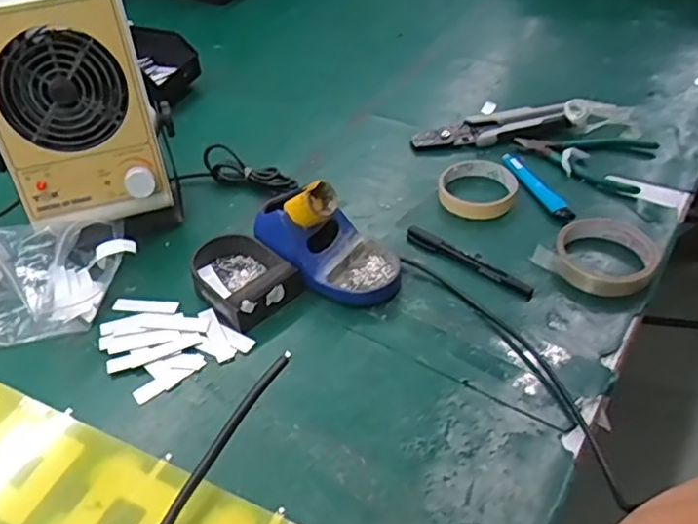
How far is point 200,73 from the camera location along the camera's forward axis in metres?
0.862

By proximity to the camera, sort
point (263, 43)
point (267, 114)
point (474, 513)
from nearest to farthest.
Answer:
point (474, 513) < point (267, 114) < point (263, 43)

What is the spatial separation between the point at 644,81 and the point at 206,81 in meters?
0.599

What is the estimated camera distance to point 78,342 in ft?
1.826

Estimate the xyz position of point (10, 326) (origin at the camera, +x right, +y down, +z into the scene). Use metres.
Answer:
(-0.315, 0.060, 0.564)

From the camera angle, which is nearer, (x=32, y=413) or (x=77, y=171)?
(x=32, y=413)

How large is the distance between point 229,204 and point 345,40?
0.397 meters

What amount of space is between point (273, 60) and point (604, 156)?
47.6 cm

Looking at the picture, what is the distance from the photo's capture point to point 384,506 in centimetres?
44.2

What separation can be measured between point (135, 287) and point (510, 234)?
37.6cm

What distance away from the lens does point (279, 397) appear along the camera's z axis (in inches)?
20.22

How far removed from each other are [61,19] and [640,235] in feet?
1.827

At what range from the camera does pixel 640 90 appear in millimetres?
843

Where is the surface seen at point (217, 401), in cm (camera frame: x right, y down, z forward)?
(-10.8, 11.5, 51.4)

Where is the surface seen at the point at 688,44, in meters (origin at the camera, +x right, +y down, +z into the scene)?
(0.482, -0.310, 0.923)

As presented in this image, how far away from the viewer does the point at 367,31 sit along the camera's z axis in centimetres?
96.1

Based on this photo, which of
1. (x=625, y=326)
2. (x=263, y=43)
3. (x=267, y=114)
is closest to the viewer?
(x=625, y=326)

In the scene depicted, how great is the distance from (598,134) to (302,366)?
46.3cm

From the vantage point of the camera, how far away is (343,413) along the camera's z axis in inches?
19.59

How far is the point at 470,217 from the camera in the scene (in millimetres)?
665

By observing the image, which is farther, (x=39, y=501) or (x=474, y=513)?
(x=474, y=513)

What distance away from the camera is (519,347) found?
1.780 ft

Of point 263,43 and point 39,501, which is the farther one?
point 263,43
